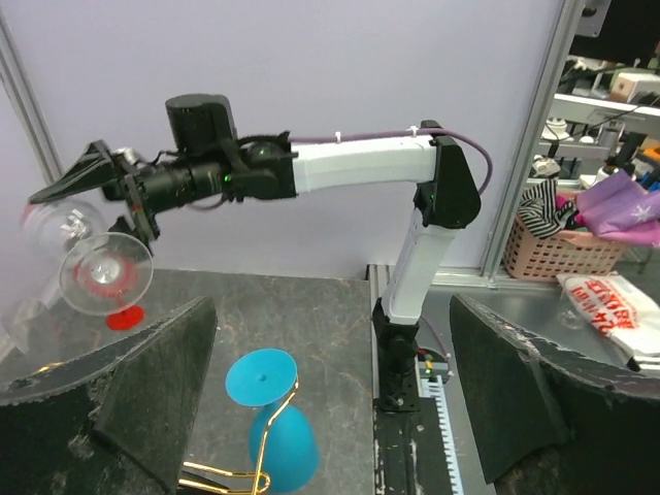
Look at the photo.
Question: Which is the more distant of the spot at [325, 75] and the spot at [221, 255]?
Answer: the spot at [221, 255]

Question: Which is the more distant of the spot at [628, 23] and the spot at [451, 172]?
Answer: the spot at [628, 23]

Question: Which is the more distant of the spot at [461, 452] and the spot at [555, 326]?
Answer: the spot at [555, 326]

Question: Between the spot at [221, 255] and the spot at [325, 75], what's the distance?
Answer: about 51.5 centimetres

